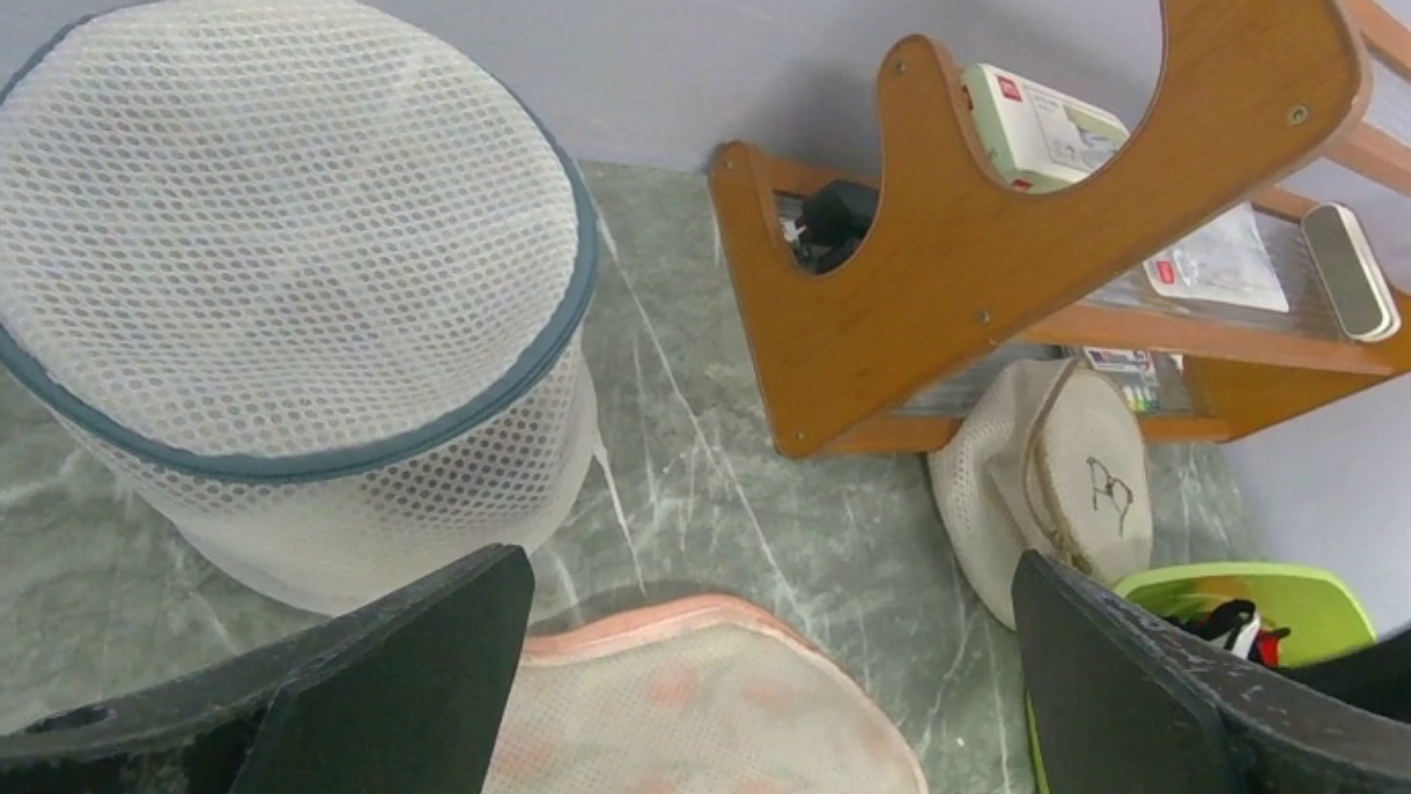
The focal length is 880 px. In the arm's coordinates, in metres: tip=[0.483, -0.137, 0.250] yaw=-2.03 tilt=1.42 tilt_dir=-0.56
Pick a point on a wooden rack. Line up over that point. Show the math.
Wooden rack: at (977, 264)
Spot straight below the gripper: (426, 764)
Error right in the picture ≈ 0.142 m
Error up in the picture ≈ 0.193 m
Picture right, in the arm's axes = (cos(yaw), sin(yaw)) = (cos(-2.03), sin(-2.03)) = (-0.443, -0.896)
Picture up, in the arm's axes = (-sin(yaw), cos(yaw)) = (0.896, -0.443)
Move = error right × picture right + error up × picture up = 0.142 × (-0.443, -0.896) + 0.193 × (0.896, -0.443) = (0.110, -0.213) m
New position = tip + move = (0.483, -0.137) + (0.110, -0.213) = (0.593, -0.350) m
Length of the move = √(0.110² + (-0.213)²) = 0.240 m
Lined up to begin with (within 0.02 m)? 0.240 ≥ 0.02, so no
